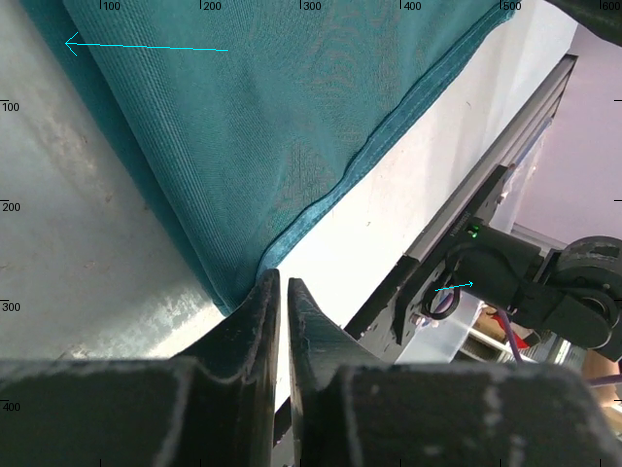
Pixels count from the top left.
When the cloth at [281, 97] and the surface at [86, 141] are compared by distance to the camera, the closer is the surface at [86, 141].
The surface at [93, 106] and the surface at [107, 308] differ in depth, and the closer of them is the surface at [93, 106].
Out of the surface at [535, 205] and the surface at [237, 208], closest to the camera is the surface at [237, 208].
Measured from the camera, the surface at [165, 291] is 120mm away.
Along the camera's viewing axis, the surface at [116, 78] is 78mm out.
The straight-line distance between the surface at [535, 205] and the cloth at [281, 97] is 667mm.
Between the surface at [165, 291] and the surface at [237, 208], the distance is 32mm.
